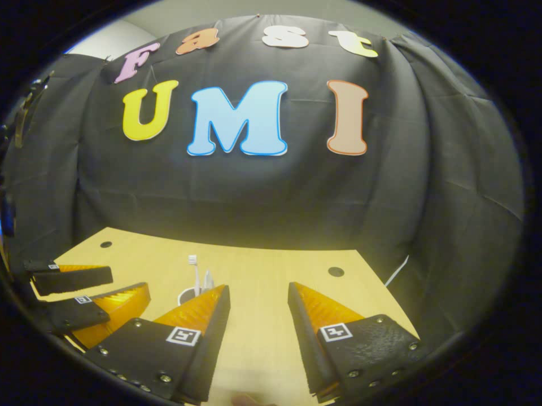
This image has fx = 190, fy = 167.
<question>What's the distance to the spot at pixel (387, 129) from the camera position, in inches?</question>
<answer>19.5</answer>
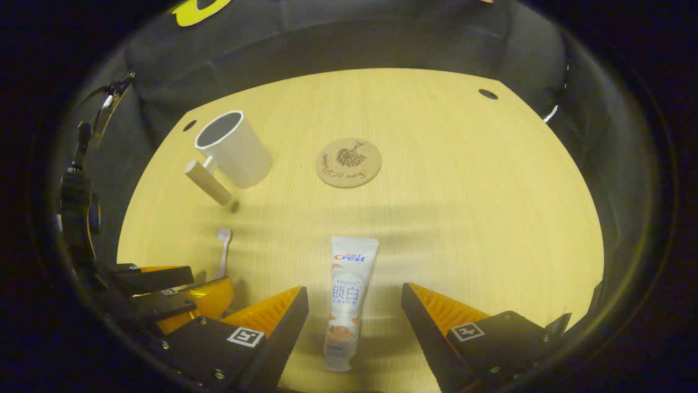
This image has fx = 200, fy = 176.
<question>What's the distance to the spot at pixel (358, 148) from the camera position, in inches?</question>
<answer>9.0</answer>
